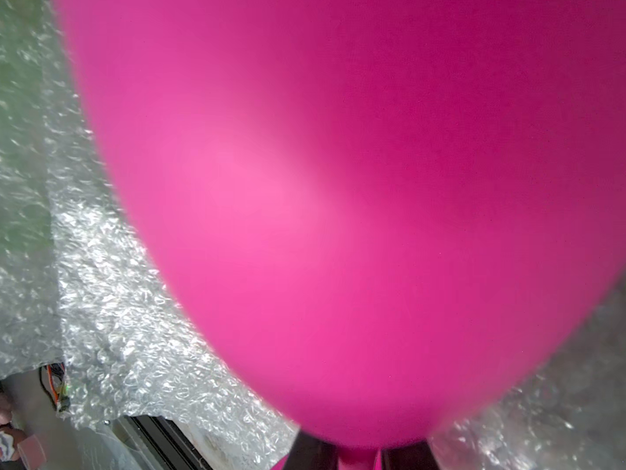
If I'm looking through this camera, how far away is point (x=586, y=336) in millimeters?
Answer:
about 71 mm
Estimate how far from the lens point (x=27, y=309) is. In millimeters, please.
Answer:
about 167 mm
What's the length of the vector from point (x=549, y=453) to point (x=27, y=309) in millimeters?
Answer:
about 229 mm
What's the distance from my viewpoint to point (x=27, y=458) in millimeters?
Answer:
about 513 mm
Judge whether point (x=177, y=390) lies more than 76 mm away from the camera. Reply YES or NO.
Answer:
YES
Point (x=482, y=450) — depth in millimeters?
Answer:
about 96 mm
